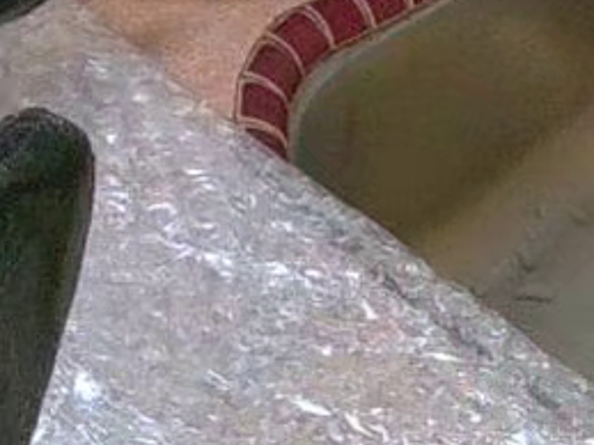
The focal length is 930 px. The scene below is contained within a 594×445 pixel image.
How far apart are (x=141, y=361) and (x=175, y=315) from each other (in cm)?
1.2

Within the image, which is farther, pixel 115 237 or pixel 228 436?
pixel 115 237

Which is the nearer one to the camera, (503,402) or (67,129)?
(67,129)

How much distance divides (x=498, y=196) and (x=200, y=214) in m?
0.247

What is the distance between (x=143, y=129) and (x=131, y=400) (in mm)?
80

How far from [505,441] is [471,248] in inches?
10.11

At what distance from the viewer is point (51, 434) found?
0.540ft

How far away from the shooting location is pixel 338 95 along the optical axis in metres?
0.308

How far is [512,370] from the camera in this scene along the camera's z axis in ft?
0.559

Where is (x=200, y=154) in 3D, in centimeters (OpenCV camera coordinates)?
(-2.3, -1.6, 22.0)

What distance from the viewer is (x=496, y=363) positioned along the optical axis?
0.564ft

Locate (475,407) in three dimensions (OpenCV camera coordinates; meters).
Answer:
(0.031, 0.032, 0.165)

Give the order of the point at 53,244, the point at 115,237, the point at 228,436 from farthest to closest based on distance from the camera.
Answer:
the point at 115,237
the point at 228,436
the point at 53,244

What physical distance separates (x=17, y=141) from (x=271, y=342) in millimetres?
96

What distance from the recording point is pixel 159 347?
0.177 m

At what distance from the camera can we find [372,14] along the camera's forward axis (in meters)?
0.312

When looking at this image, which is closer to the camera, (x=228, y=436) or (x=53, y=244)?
(x=53, y=244)

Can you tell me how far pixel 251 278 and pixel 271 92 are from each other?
0.325 ft

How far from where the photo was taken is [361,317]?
0.594 ft

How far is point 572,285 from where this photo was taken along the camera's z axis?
412mm

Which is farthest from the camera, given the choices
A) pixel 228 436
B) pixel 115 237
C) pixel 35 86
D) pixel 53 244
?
pixel 35 86

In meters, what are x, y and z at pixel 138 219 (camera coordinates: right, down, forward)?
(-0.034, -0.001, 0.203)

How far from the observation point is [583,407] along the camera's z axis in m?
0.164
